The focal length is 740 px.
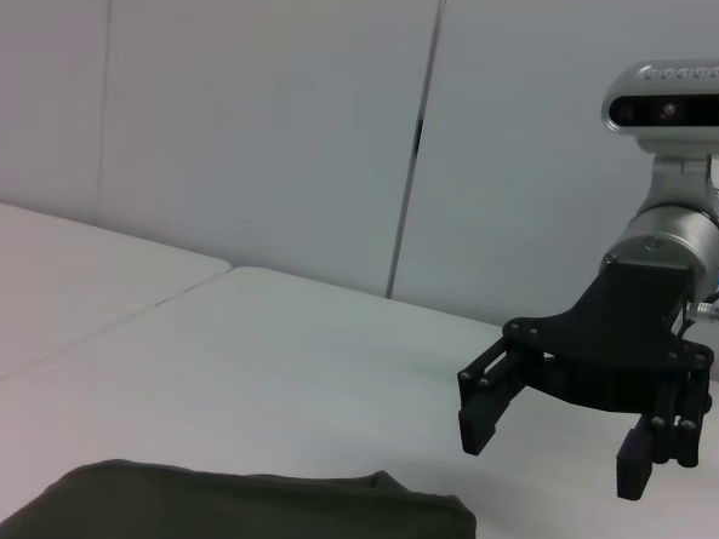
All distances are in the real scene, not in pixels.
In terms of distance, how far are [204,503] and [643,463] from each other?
226 millimetres

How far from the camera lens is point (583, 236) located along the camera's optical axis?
0.719 m

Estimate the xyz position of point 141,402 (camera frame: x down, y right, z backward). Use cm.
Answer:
(8.9, -14.6, -49.7)

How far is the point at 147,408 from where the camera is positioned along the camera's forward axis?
492 millimetres

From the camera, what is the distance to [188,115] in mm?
811

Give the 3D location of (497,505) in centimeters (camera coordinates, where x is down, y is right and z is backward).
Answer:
(14.2, 8.3, -44.7)

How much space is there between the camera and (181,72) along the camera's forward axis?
801 millimetres

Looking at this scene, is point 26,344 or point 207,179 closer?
point 26,344

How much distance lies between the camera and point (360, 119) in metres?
0.754

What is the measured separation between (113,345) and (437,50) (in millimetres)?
405

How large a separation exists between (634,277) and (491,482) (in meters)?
0.168

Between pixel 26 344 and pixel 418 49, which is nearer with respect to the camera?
pixel 26 344

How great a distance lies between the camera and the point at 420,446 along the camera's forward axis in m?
0.500

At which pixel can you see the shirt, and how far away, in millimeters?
(222,512), 395 millimeters

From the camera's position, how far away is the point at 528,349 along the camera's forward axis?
1.169ft

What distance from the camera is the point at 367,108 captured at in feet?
2.457

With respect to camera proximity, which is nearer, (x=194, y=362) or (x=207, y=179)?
(x=194, y=362)

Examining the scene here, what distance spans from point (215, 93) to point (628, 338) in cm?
57.7
